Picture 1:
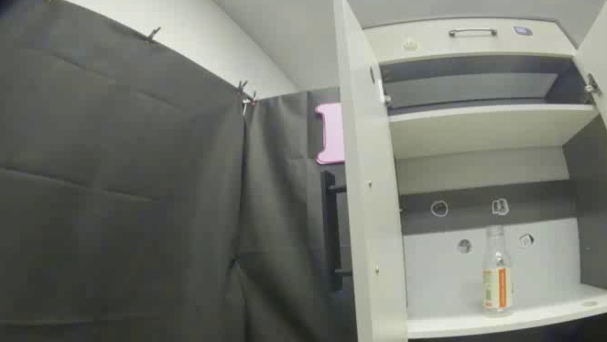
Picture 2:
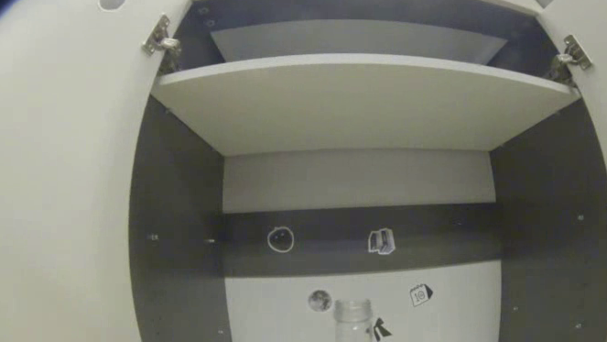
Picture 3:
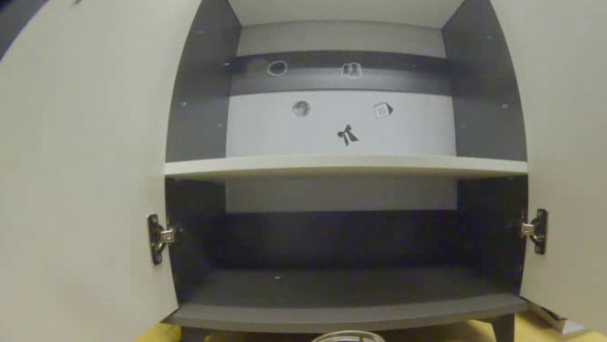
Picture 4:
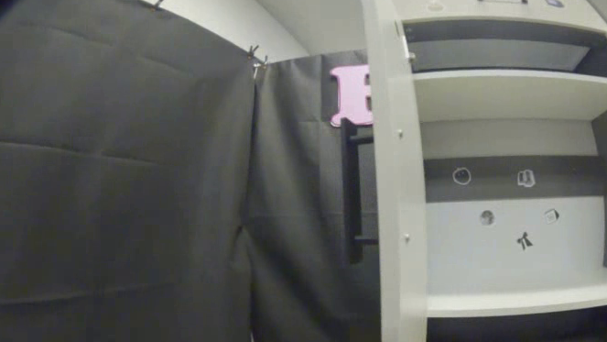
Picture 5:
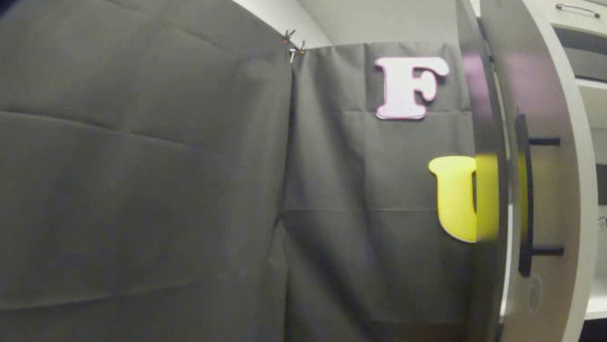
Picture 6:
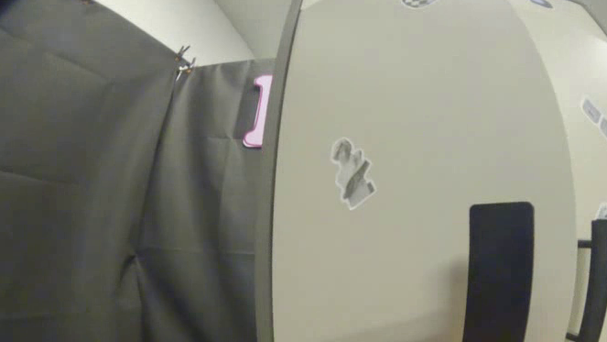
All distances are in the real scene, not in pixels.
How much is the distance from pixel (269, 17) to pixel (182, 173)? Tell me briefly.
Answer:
Roughly 210.8 centimeters in a straight line.
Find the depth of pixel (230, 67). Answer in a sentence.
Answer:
I'd estimate 116.8 centimeters.
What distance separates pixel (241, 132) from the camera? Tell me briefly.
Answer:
Estimated at 99.8 centimeters.
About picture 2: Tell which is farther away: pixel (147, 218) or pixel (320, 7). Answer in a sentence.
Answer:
It's pixel (320, 7).
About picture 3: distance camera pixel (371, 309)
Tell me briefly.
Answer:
Roughly 34.9 centimeters from the viewpoint.
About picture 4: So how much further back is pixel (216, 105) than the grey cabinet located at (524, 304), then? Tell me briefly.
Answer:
Around 77.7 centimeters deeper.
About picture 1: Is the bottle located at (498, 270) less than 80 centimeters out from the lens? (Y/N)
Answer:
Y
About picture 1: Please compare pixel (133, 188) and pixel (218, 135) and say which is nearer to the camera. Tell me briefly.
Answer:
Pixel (133, 188), it seems.
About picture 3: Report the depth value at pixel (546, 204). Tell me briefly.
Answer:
About 28.1 centimeters.
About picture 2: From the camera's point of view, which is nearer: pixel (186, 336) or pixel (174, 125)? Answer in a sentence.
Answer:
Pixel (186, 336) is nearer.
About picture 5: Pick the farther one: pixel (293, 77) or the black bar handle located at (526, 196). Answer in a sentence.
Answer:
Pixel (293, 77), it's more distant.
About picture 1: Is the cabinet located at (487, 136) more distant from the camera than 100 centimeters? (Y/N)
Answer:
N
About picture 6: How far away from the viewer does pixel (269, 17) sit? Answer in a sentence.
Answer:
Pixel (269, 17) sits about 232.7 centimeters away.
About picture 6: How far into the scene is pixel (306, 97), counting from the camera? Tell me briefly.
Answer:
Close to 31.4 centimeters.
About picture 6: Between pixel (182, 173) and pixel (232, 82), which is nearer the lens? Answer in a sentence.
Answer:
The closer one is pixel (182, 173).
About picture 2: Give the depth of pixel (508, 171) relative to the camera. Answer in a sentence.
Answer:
It's roughly 43.7 centimeters from the lens.
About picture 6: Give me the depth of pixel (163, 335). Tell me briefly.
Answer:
72.2 centimeters or so.
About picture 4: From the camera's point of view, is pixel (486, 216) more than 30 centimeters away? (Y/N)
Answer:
Y
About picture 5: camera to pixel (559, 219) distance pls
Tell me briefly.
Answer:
Approximately 17.6 centimeters.
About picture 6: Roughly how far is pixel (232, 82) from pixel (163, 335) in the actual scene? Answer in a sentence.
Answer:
It comes to 105.8 centimeters.
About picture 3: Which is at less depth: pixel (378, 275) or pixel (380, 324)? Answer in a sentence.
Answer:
That would be pixel (380, 324).
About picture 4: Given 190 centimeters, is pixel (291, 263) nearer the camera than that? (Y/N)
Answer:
Y
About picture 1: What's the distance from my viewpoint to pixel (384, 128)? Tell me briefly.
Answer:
48.3 centimeters from the camera.
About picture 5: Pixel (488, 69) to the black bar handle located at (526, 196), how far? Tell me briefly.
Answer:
Roughly 34.9 centimeters in a straight line.
